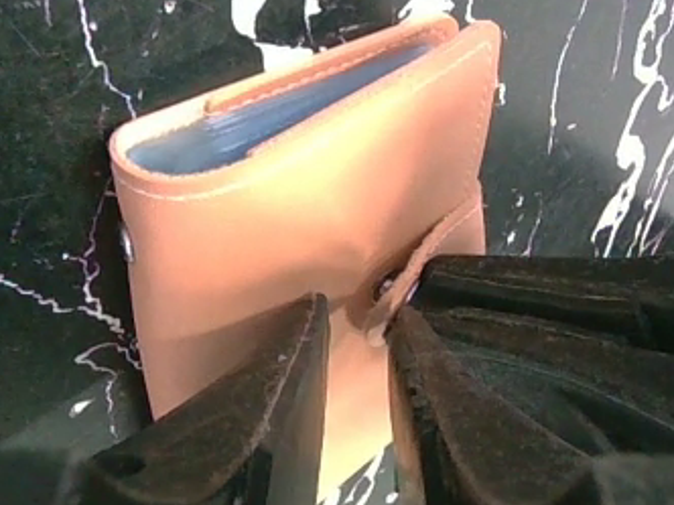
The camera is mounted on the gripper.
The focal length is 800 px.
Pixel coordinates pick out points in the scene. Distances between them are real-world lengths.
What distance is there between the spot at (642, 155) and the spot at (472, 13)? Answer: approx 14.1 cm
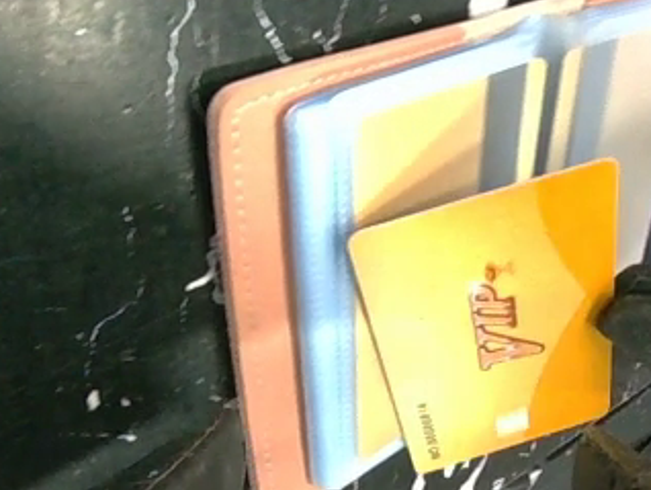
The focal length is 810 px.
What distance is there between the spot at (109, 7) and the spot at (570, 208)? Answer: approx 9.0 cm
